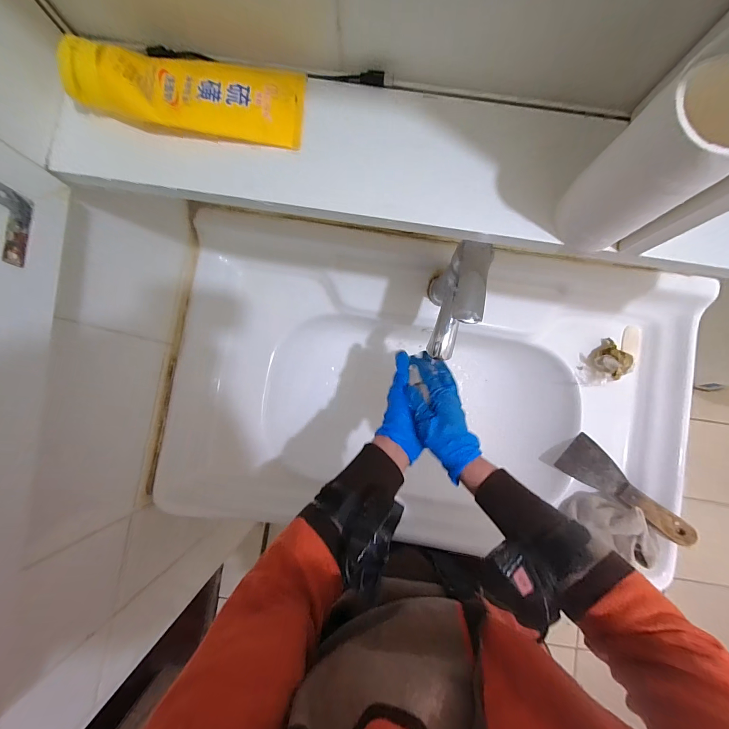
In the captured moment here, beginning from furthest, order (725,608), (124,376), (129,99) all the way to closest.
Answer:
1. (725,608)
2. (124,376)
3. (129,99)

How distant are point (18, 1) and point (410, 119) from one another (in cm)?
27.6

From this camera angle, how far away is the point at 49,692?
0.378 meters

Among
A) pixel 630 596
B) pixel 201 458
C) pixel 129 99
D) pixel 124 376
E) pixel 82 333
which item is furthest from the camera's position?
pixel 201 458

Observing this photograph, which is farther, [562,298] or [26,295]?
[562,298]

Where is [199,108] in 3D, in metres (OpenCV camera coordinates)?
(-0.120, -0.186, 0.239)

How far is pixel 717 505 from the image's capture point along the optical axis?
1.474m

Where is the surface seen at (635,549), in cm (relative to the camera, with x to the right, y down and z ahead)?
(39.9, 27.2, 48.6)

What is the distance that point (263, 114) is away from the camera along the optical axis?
24.5cm

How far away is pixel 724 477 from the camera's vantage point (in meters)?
1.443

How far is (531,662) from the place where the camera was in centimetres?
25.4

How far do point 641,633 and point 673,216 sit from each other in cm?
32.1

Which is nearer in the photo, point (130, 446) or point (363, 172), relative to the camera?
point (363, 172)

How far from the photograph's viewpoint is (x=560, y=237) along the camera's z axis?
245 mm

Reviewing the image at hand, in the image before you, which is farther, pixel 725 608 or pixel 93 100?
pixel 725 608

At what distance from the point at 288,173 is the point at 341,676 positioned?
372 millimetres

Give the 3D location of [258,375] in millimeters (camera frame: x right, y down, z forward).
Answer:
(-187, 20, 581)

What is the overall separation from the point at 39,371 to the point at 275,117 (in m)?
0.267

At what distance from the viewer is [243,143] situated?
0.813ft

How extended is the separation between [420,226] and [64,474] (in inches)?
14.85

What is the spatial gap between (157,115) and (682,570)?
2.393 meters

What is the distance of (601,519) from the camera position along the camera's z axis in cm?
50.3

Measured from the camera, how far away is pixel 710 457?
58.49 inches
